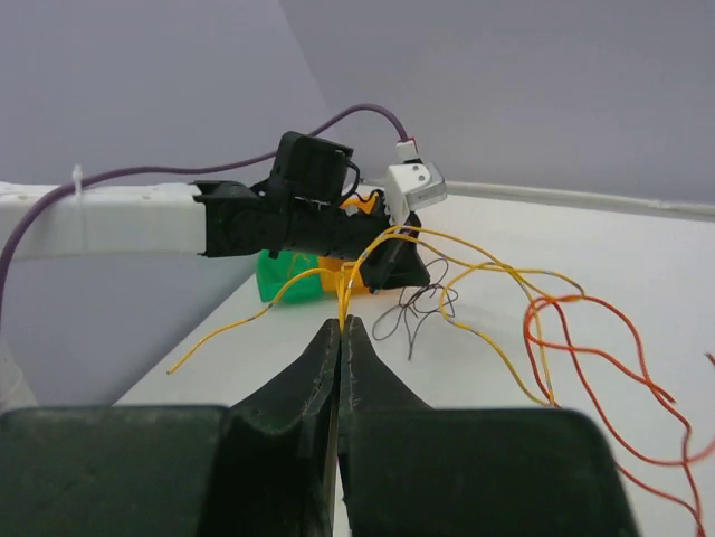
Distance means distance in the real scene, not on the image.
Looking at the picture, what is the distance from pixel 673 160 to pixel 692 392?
1.095 ft

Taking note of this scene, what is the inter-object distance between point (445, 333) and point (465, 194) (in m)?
0.334

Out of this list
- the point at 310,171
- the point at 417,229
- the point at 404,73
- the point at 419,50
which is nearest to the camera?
the point at 310,171

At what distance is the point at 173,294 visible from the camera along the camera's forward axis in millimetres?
806

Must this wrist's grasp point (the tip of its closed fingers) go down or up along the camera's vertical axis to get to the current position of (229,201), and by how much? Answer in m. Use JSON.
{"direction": "up", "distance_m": 0.077}

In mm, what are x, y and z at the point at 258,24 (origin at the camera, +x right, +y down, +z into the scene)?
(-184, -451, 800)

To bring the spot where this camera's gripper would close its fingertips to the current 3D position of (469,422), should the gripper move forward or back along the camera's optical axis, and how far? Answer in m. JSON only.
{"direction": "back", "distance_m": 0.116}

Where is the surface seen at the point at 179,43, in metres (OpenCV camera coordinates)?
(-0.295, -0.373, 0.716)

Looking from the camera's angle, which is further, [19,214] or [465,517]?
[19,214]

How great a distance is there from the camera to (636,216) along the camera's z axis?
606mm

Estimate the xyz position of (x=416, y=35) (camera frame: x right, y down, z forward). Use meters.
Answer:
(0.092, -0.385, 0.716)

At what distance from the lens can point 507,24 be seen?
605mm

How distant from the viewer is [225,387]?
0.659 metres

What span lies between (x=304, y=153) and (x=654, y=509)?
0.418 m

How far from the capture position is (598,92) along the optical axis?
0.590 m

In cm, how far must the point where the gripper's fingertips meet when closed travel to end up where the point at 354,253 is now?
30.7

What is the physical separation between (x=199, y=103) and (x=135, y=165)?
153 mm

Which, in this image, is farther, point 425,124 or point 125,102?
point 425,124

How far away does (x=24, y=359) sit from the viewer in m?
0.669

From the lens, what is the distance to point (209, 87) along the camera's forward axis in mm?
765

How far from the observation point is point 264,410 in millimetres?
74

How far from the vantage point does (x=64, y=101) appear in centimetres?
62.9

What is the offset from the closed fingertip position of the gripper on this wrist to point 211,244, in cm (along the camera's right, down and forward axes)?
(-12.0, -4.2, 22.4)

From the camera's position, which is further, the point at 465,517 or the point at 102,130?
the point at 102,130

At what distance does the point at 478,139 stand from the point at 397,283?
0.400m

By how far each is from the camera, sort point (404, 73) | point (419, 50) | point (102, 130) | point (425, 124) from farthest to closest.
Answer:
point (425, 124) > point (404, 73) > point (419, 50) > point (102, 130)

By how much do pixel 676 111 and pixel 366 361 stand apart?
24.88 inches
